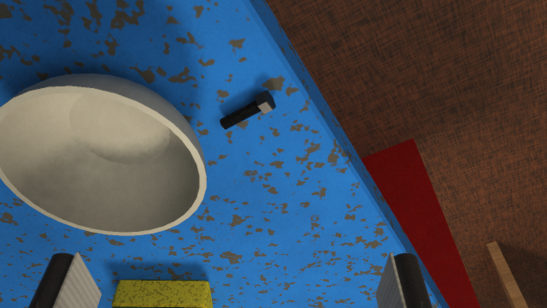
> Which of the bolt or the bowl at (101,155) is nearest the gripper's fingertips?
bolt
> Which of the surface at (214,272) or the surface at (311,131) is nearest the gripper's fingertips?
surface at (311,131)
> Give me the side offset to the surface at (211,60), measured from the fingertips. Use cm. Count right as positive.
-1.7
> How far must you still advance to be level with the surface at (211,60)? Use cm.
9.7
